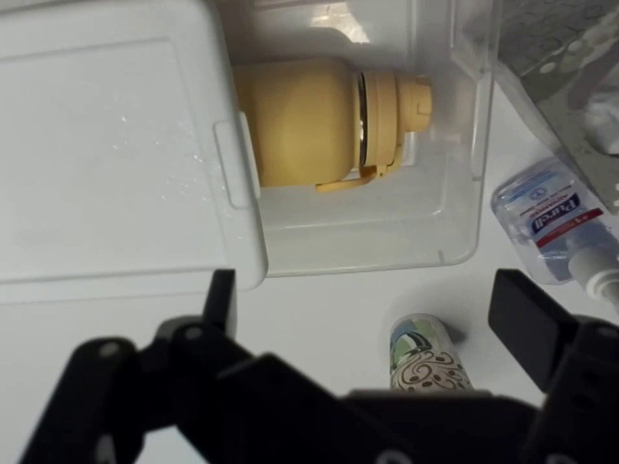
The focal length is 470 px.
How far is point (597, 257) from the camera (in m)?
0.314
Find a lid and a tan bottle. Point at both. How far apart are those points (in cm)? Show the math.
Lid: at (58, 179), depth ≈ 31.1 cm
Tan bottle: at (330, 113), depth ≈ 31.0 cm
Offset in the image plane ≈ 18.4 cm
Depth offset = 31.1 − 31.0 = 0.1 cm
Total distance = √(offset in the image plane² + depth offset²) = √(18.4² + 0.1²) = 18.4 cm
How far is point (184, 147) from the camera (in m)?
0.289
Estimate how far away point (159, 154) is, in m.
0.294
